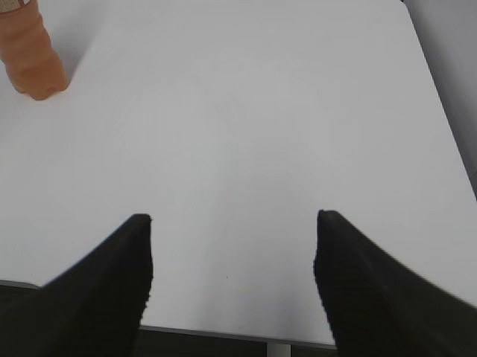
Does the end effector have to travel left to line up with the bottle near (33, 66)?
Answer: yes
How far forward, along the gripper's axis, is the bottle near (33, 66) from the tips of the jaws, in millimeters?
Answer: 326
